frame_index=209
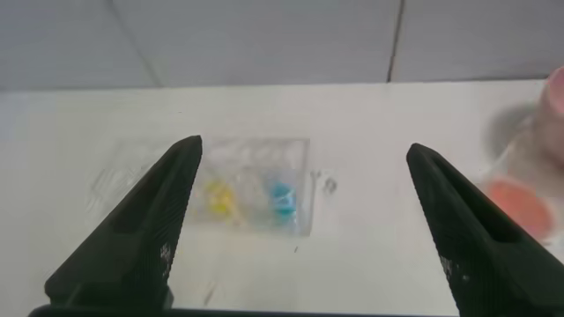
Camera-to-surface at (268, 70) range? 18.2 in or so.
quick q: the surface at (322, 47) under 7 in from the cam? Nope.
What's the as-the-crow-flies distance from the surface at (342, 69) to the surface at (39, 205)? My estimate is 19.2 in.
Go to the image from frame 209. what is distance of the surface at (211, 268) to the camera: 12.5 in, roughly.
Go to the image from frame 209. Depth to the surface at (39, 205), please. About 16.0 in.
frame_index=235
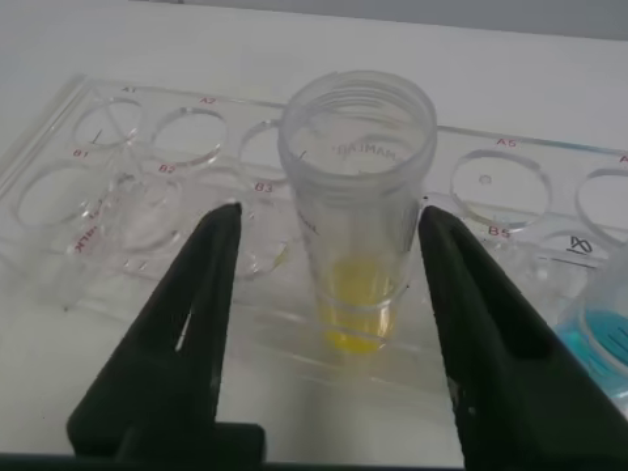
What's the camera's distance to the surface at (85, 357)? Maybe 7.3 in.
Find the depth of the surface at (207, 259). The depth is 4.2 in.
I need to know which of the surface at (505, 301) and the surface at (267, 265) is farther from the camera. The surface at (267, 265), by depth.
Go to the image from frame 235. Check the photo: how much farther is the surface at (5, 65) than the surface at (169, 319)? Just about 8.8 in.
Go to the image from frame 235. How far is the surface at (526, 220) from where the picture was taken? The camera is 8.6 in from the surface at (526, 220).
